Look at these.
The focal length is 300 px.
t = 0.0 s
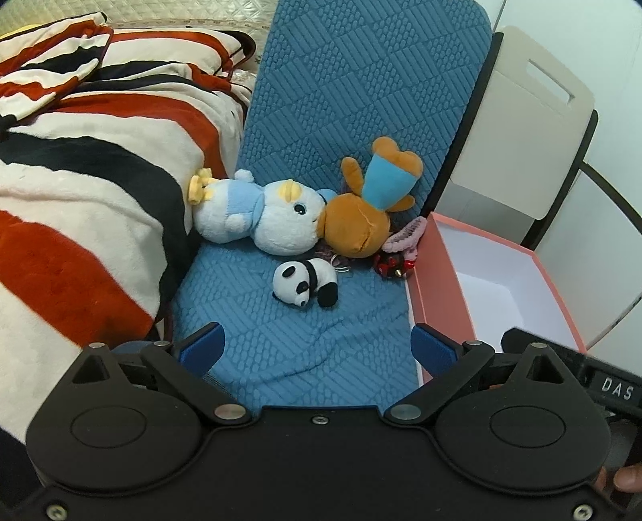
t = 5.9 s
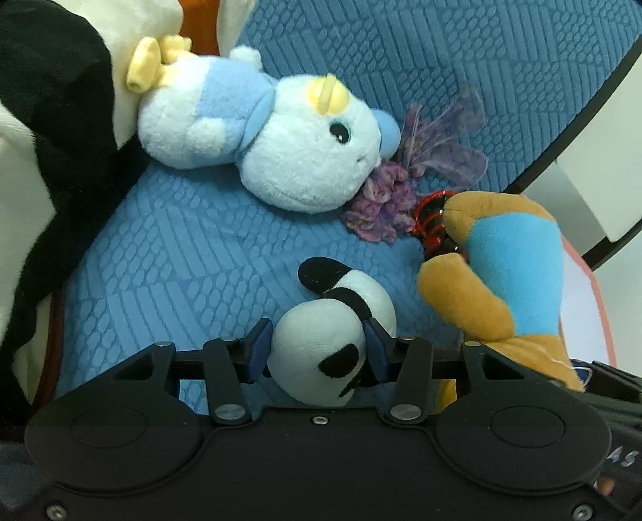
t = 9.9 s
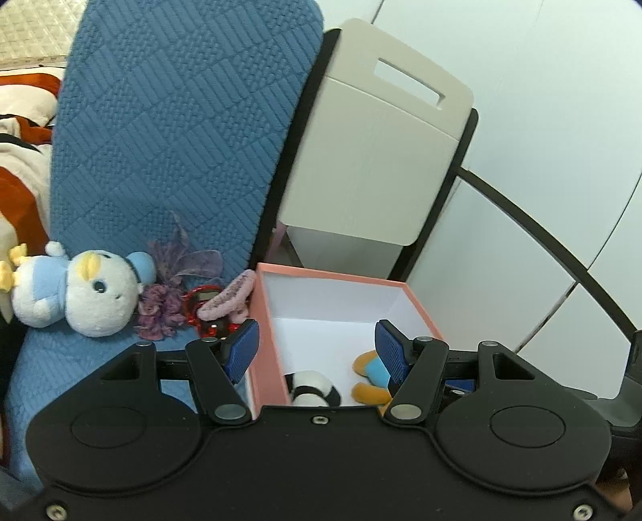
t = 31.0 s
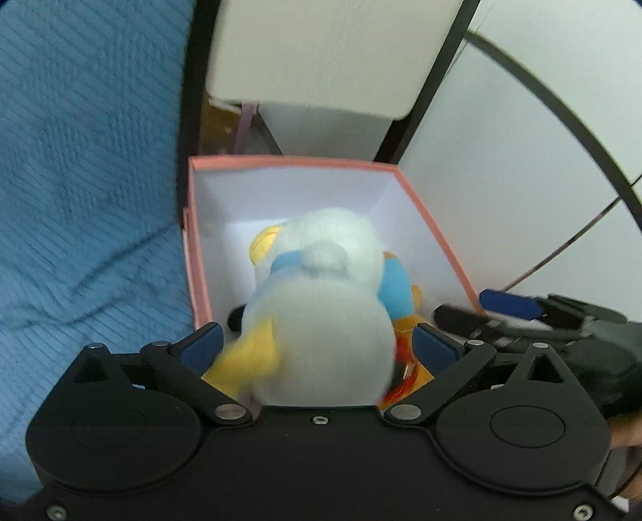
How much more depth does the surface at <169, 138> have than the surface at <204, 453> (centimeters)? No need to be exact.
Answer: The difference in camera distance, the surface at <169, 138> minus the surface at <204, 453>, is 26cm.
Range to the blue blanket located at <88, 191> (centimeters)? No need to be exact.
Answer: The distance between the lens and the blue blanket located at <88, 191> is 30cm.
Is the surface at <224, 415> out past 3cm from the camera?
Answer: Yep
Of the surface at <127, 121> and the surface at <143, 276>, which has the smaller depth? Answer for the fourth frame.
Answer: Between the surface at <127, 121> and the surface at <143, 276>, the one more in the foreground is the surface at <127, 121>.
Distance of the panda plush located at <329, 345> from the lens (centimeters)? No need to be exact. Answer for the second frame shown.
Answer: The distance between the lens and the panda plush located at <329, 345> is 13cm.
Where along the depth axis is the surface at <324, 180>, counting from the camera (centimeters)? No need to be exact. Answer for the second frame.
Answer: The range from the camera to the surface at <324, 180> is 22cm.
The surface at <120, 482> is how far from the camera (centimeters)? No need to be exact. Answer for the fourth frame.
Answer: Relative to the camera, the surface at <120, 482> sits at a depth of 3cm.
